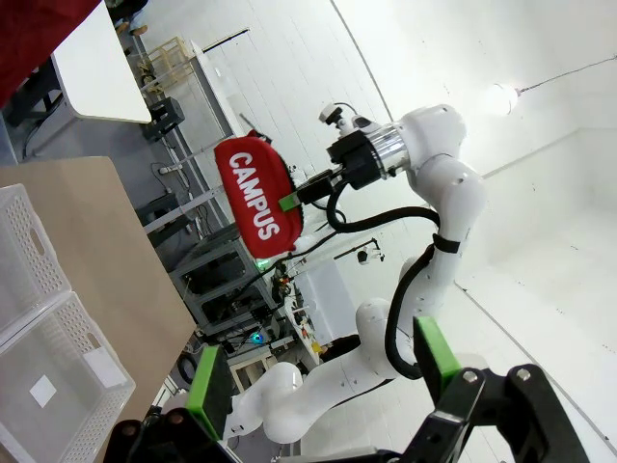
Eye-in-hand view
(1) Which is farther away in this picture, pixel x=224, y=246 or pixel x=488, y=147?
(A) pixel x=488, y=147
(B) pixel x=224, y=246
Solution: (A)
(2) Which is farther away in this picture, pixel x=460, y=32 or pixel x=499, y=181?
(A) pixel x=499, y=181
(B) pixel x=460, y=32
Solution: (A)
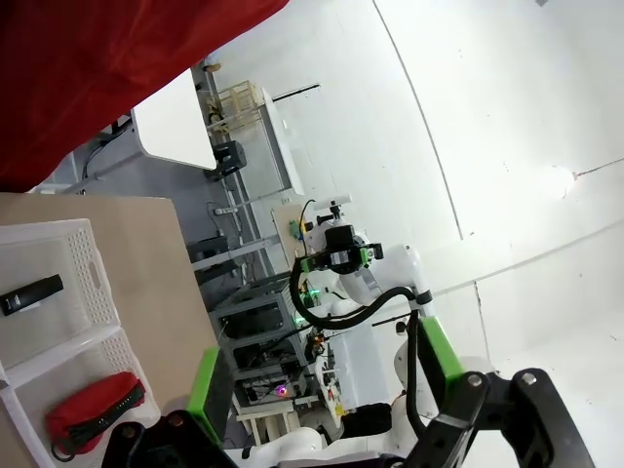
(3) Which is farther away in this picture, pixel x=262, y=211 or pixel x=35, y=170?
(A) pixel x=262, y=211
(B) pixel x=35, y=170
Solution: (A)
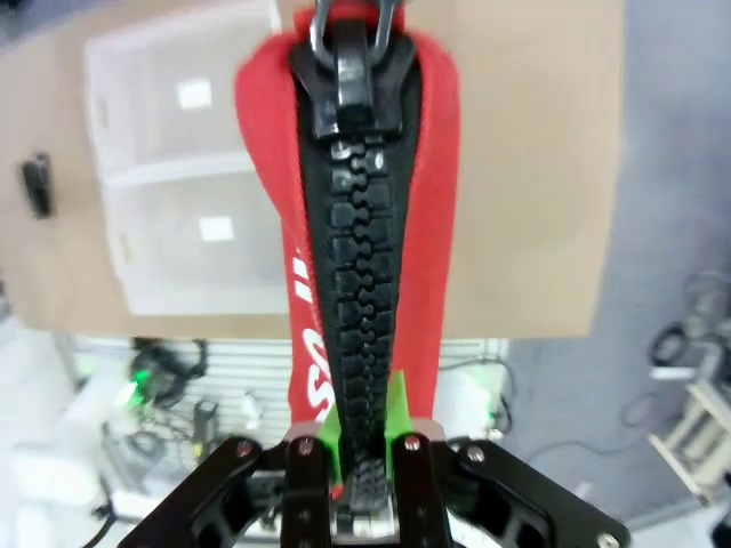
(4) Which is farther away in this picture, pixel x=263, y=380 or pixel x=331, y=18?
(A) pixel x=263, y=380
(B) pixel x=331, y=18
Solution: (A)
